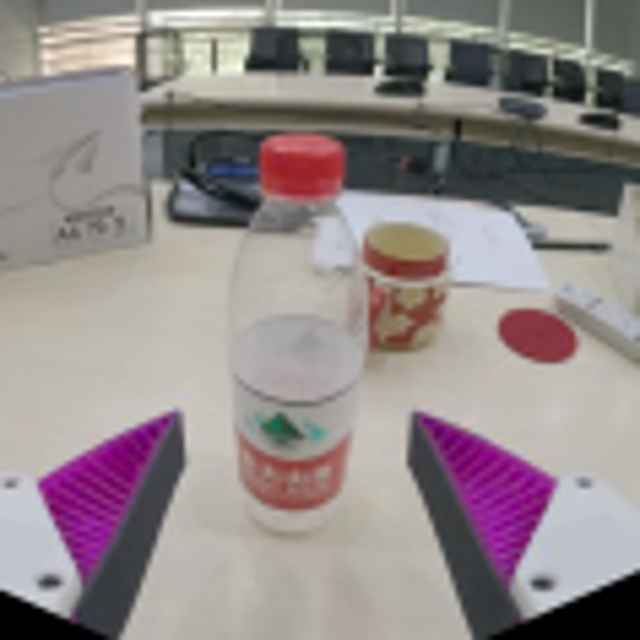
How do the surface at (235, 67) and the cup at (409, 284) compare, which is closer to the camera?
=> The cup at (409, 284).
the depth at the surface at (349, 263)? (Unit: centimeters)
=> 18.8 cm.
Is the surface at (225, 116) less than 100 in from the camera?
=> Yes.
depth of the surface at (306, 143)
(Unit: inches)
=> 6.7 in.
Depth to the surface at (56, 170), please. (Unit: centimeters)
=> 46.4 cm.
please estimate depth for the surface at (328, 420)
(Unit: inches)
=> 8.5 in.
